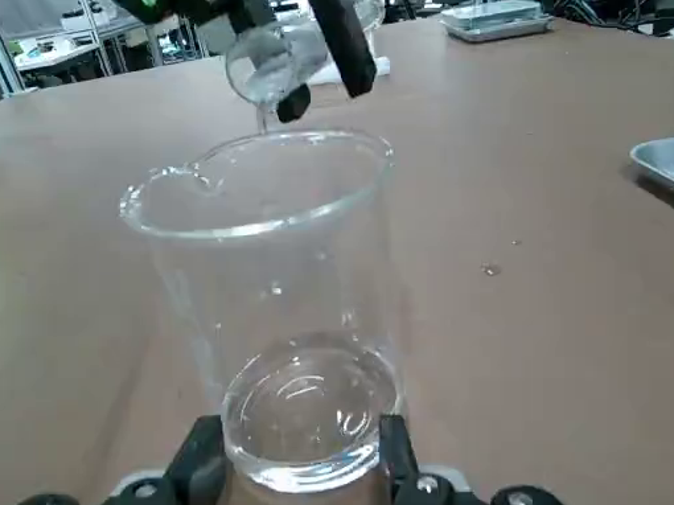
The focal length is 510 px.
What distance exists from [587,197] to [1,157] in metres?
0.689

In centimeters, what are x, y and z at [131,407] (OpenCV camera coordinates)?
(-8.6, 6.5, 21.2)

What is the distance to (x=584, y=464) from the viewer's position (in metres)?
0.160

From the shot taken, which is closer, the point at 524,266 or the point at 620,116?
the point at 524,266

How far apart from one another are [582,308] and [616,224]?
0.085 meters

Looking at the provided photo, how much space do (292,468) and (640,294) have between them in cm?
17.0

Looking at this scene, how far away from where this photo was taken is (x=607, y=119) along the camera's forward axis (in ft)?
1.423

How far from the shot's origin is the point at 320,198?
0.580 feet

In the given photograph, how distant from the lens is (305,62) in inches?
9.77

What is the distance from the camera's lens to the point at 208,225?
161 millimetres

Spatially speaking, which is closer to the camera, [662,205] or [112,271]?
[662,205]

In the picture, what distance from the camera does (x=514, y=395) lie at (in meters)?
0.188

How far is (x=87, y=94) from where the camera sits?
1025 mm

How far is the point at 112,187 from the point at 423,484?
0.447 m

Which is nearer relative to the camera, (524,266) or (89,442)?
(89,442)

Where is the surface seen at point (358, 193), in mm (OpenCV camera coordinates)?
(7, -18, 156)

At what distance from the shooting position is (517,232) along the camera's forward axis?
0.292 metres

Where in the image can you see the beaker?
(272, 317)
